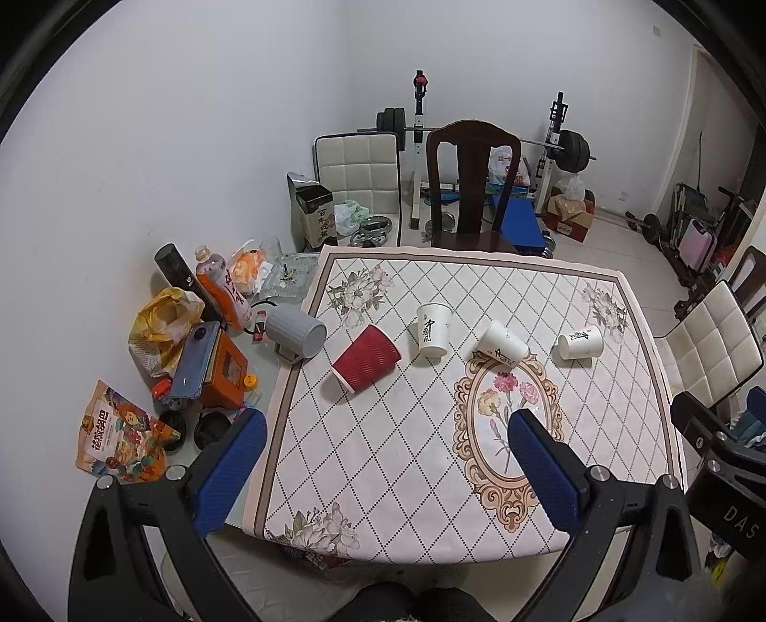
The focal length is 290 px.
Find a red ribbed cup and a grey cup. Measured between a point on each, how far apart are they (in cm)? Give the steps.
Red ribbed cup: at (366, 358), depth ≈ 49.0 cm
Grey cup: at (297, 333), depth ≈ 52.1 cm
Offset across the image ≈ 13.6 cm
Depth offset = 52.1 - 49.0 = 3.1 cm
Straight-line distance = √(offset across the image² + depth offset²) = √(13.6² + 3.1²) = 13.9 cm
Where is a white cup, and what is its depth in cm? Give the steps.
Position in the image: (432, 329)
Edge pixels: (428, 360), (435, 303)
Apparent size = √((435 - 428)² + (360 - 303)²) = 57 px
Real size ≈ 10.8 cm
Distance = focal length · real size / apparent size = 290 · 10.8 / 57 = 54.9 cm
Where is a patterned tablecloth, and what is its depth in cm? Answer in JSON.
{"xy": [383, 455], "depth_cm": 45.2}
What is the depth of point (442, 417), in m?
0.48
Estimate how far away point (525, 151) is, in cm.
186.4
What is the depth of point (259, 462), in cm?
44.5
